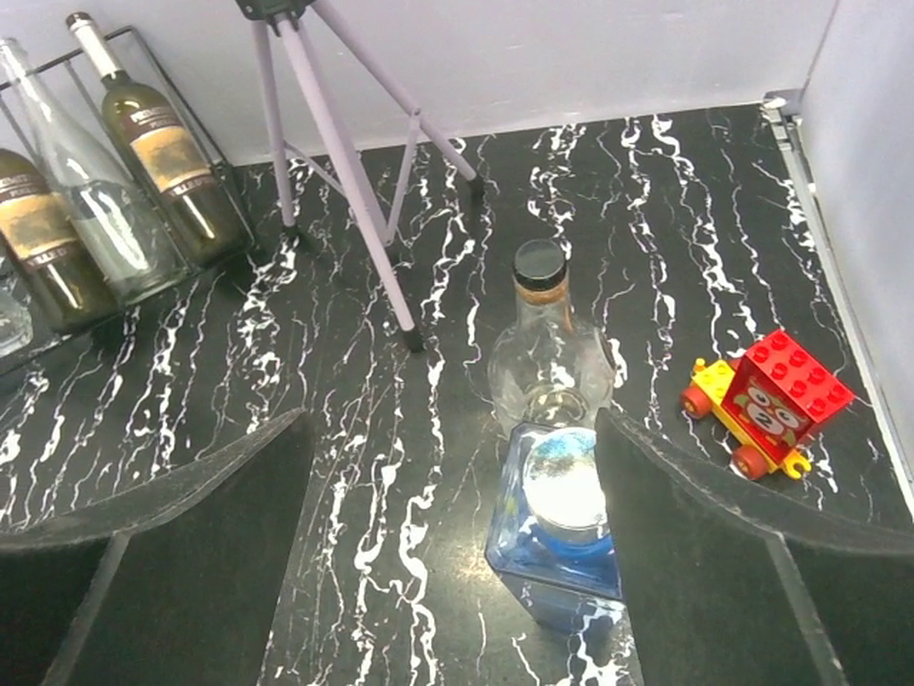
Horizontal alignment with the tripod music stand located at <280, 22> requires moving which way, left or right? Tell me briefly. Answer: My answer: left.
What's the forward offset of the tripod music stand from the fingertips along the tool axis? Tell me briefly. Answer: 34.6 cm more.
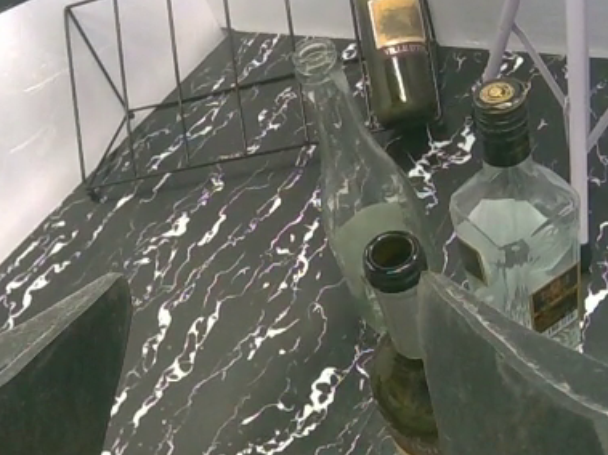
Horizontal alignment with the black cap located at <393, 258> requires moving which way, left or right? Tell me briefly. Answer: My answer: right.
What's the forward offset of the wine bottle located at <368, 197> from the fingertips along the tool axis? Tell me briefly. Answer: 22.8 cm more.
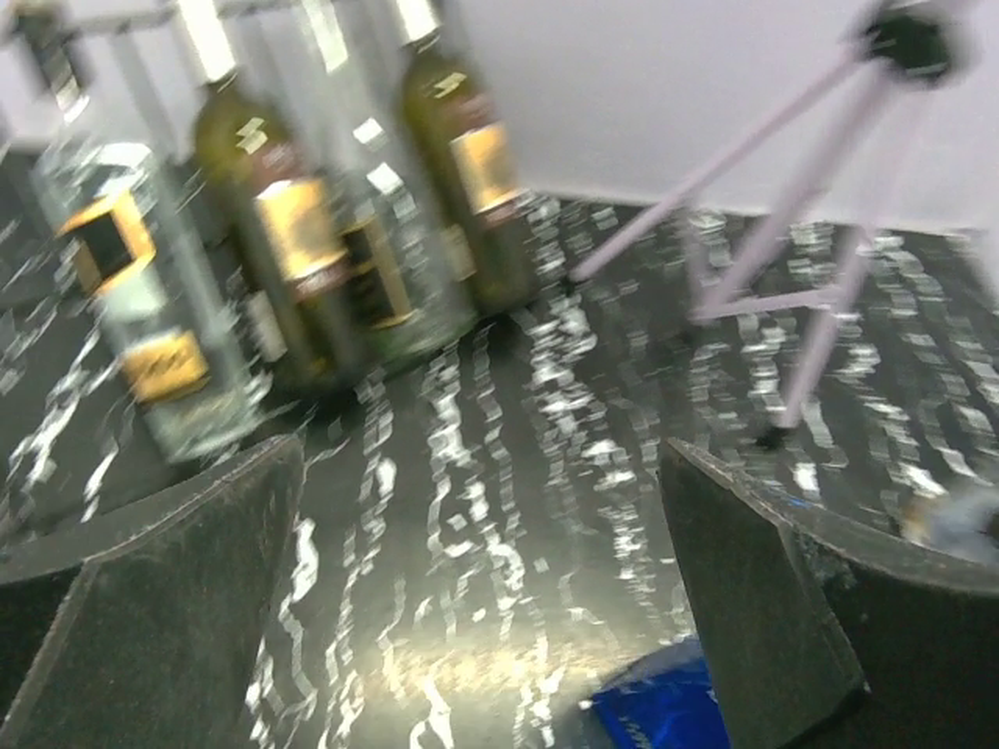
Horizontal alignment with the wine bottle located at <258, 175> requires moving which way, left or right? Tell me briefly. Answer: My answer: left.
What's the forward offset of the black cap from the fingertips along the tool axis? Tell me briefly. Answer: 29.5 cm more.
